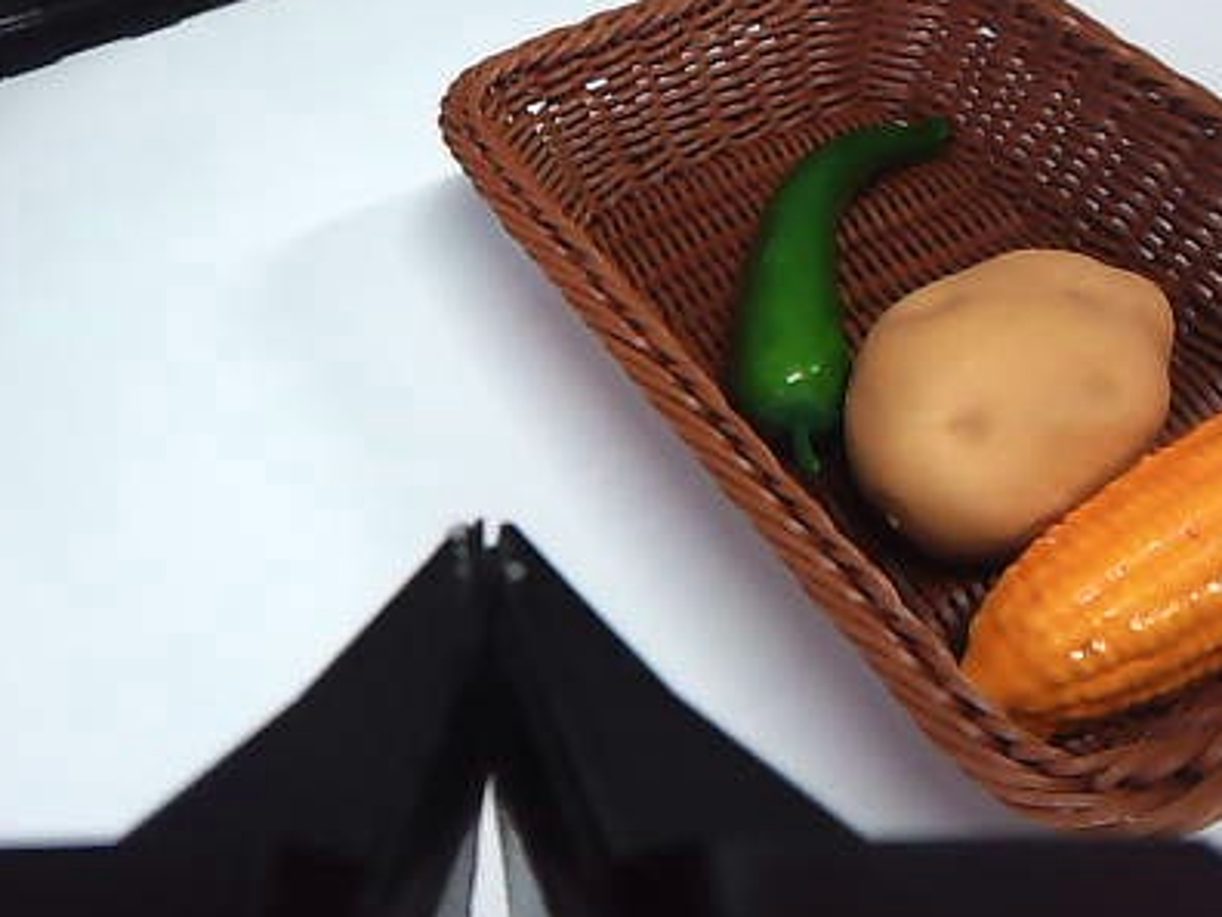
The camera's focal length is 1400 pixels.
Q1. Is the tan potato on the right-hand or left-hand side of the basket seen at (624,140) in this picture?
(A) right
(B) left
A1. A

Q2. To bring the basket seen at (624,140) over to the tan potato, does the robot need to move it down or up in the image?
(A) up
(B) down
A2. B

Q3. Destination is the tan potato. Moving the basket seen at (624,140) there: closer to the camera or farther from the camera?
(A) farther
(B) closer
A3. B

Q4. Given a maximum jaw aperture of 10 centimetres, is the tan potato narrow enough to be grasped between the jaws?
(A) Yes
(B) No
A4. A

